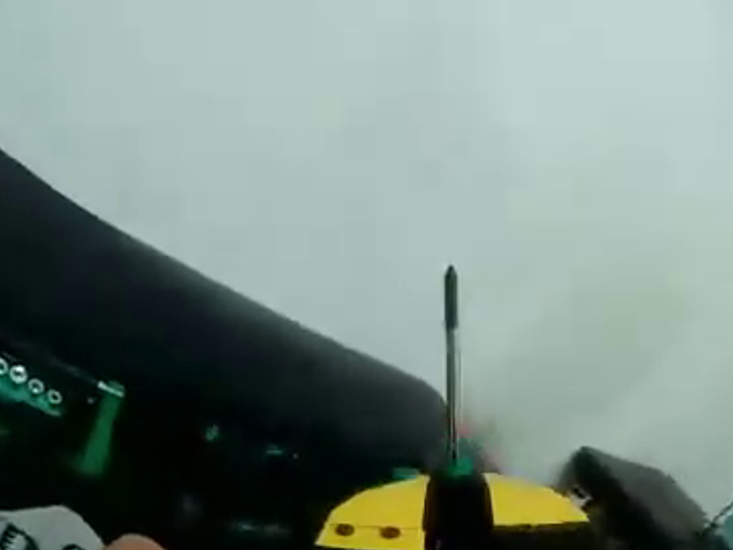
When the point at 703,358 and the point at 707,425 are compared by camera distance, the farther is the point at 707,425.
The estimated depth of the point at 226,518 from the camera is 20 cm.
The point at 384,47 appears at a camera distance of 42 cm.
The point at 589,260 has a depth from the camera of 66 cm.
From the lens, the point at 364,522 is about 8 cm away.
